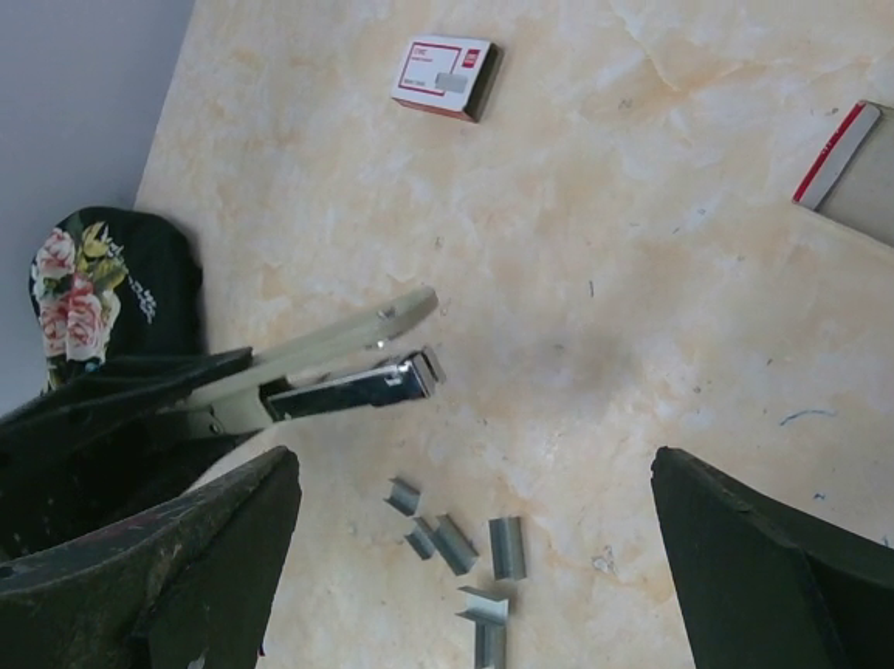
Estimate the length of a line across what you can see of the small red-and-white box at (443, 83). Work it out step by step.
True span: about 4.1 cm
Edge pixels: (437, 112), (454, 38)
Span in pixels = sqrt((454 - 437)^2 + (112 - 38)^2) = 76 px
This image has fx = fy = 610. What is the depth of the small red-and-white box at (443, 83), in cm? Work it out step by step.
Distance = focal length * true span / span in pixels = 610 * 4.1 / 76 = 32.9 cm
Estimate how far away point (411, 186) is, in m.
0.357
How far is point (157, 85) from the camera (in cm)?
65.7
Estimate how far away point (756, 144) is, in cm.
22.8
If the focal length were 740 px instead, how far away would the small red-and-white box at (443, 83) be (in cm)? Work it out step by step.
Distance = focal length * true span / span in pixels = 740 * 4.1 / 76 = 39.9 cm
